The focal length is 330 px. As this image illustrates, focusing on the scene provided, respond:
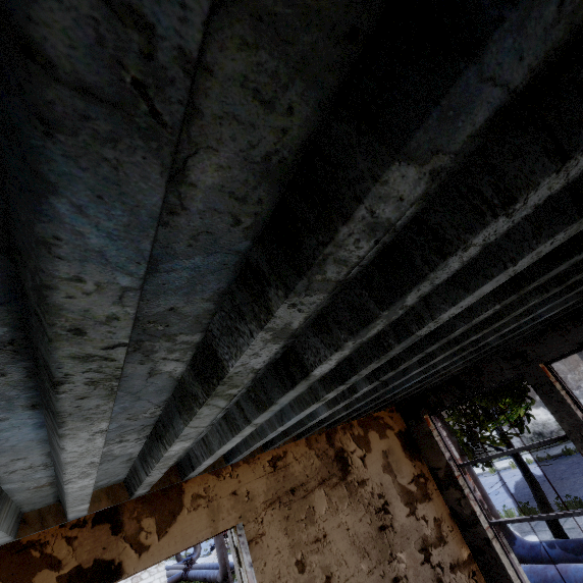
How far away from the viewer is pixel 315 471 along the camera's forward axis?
4.48 m

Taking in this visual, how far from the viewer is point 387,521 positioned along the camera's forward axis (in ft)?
14.9

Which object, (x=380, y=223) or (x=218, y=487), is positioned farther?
(x=218, y=487)

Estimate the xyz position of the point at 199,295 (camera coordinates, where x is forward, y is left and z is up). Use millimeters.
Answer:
(1017, 289, -11)

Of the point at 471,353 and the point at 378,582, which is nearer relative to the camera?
the point at 471,353

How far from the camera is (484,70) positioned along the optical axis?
492 millimetres

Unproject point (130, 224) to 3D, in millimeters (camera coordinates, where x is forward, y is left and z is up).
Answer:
(494, 245, 102)

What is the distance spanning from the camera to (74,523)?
10.2ft

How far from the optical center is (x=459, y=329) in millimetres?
2102

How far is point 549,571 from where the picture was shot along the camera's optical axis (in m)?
5.93

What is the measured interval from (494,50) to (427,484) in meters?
6.09

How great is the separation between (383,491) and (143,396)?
14.7ft

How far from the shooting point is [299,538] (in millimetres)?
3911

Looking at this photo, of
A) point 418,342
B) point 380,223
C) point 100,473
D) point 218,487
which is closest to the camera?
point 380,223

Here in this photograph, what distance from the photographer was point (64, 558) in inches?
116

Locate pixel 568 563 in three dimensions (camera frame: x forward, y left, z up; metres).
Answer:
(6.41, -5.34, -5.24)

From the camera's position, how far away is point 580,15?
0.47 meters

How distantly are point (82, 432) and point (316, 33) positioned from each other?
139 cm

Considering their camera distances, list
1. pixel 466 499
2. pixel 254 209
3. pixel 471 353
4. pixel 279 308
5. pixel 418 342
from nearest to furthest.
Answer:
pixel 254 209, pixel 279 308, pixel 418 342, pixel 471 353, pixel 466 499

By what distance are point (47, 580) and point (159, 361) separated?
3.11 m

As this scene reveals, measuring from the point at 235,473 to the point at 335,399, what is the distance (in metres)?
1.90

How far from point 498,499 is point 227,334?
20038mm

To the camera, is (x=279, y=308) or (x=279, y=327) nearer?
(x=279, y=308)
